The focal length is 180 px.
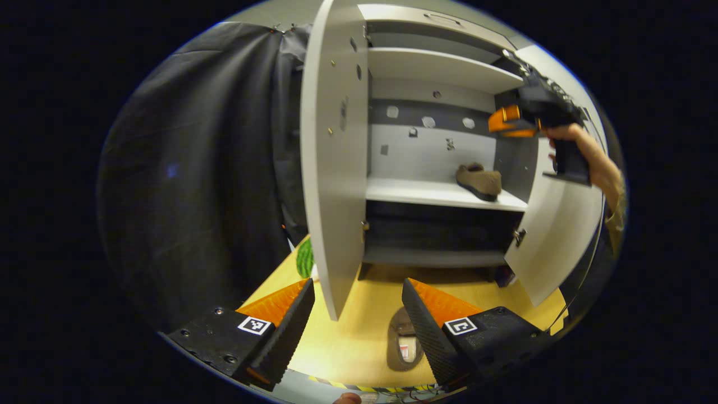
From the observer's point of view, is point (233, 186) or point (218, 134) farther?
point (233, 186)

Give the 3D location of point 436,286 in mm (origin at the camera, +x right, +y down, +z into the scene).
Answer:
(238, 284, 462)

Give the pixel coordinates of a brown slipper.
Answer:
(405, 344)

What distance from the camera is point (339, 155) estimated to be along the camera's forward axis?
22.0cm

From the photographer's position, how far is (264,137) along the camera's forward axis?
2.027 feet

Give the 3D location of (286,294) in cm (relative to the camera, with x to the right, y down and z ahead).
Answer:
(-5.5, 7.7, 11.2)

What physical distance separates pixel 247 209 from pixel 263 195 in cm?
10.8

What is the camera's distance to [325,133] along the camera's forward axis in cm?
16.9

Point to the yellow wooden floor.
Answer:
(359, 342)

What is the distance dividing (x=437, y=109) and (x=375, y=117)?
224 millimetres

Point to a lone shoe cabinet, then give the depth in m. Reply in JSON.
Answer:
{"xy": [443, 190], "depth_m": 0.419}

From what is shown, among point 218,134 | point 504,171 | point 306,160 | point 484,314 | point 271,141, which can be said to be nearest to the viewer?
point 484,314

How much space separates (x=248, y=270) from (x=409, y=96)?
0.96 metres

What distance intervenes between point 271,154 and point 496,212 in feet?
3.02

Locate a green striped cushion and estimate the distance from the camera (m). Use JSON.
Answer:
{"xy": [305, 258], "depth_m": 0.543}

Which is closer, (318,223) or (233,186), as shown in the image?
(318,223)

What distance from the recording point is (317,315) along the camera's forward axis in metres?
0.38

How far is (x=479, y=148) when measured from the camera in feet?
1.73

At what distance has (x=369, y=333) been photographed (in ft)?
1.08

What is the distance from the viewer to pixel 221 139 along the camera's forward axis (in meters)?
0.42

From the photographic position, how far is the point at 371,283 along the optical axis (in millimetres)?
499
